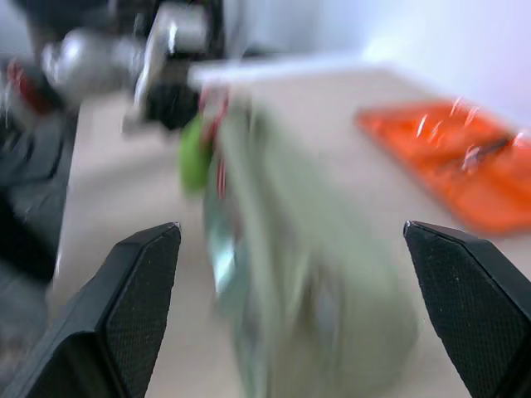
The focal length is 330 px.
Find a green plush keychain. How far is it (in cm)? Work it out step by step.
Position in the image: (194, 159)
Edges: (178, 152), (212, 155)
Apparent size = sqrt((212 - 178)**2 + (155 - 152)**2) = 34 px
Actual size ~ 2.7 cm
Distance from the camera = focal length * actual size / apparent size = 330 * 2.7 / 34 = 26.2 cm
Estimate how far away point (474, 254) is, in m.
0.072
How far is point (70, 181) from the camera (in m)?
0.459
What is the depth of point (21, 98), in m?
0.322
